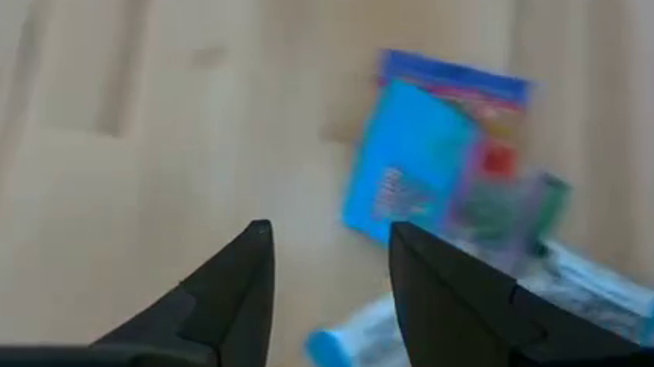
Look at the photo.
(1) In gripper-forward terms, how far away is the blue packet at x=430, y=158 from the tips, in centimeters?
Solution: Estimated 10.4 cm.
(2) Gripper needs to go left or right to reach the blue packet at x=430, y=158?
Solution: Pretty sure it's right.
